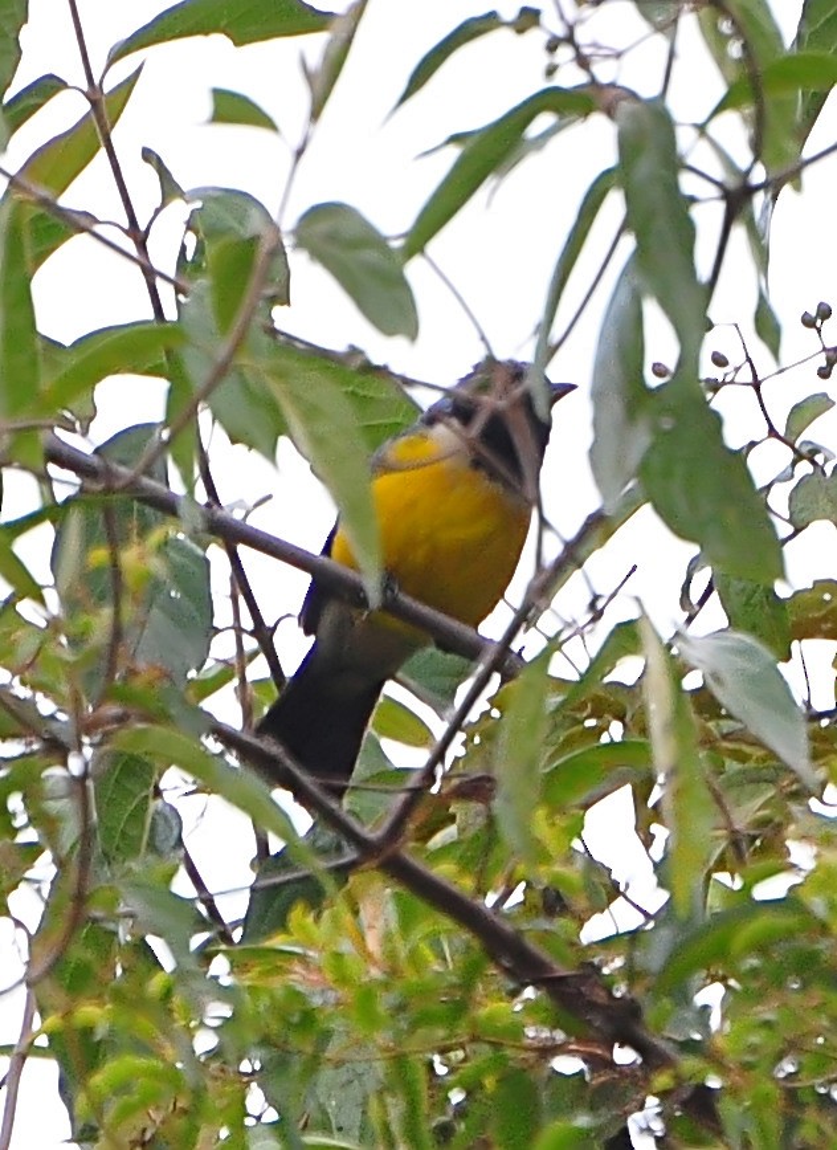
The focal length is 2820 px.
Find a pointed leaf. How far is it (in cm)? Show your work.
Position in the image: (661, 219)
Edge pixels: (635, 100), (690, 365)
Size in pixels = √((690 − 635)² + (365 − 100)²) = 271 px
Actual size ≈ 8.5 cm
Distance from the camera = focal length × actual size ÷ size in pixels = 2820 × 8.5 ÷ 271 = 88.5 cm
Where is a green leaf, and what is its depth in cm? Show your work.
Position in the image: (677, 778)
Edge pixels: (645, 619), (698, 916)
Size in pixels = √((698 − 645)² + (916 − 619)²) = 302 px
Actual size ≈ 9.6 cm
Distance from the camera = focal length × actual size ÷ size in pixels = 2820 × 9.6 ÷ 302 = 89.6 cm
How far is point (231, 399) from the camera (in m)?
0.937
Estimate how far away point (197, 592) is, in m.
1.096
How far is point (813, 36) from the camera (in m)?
0.993
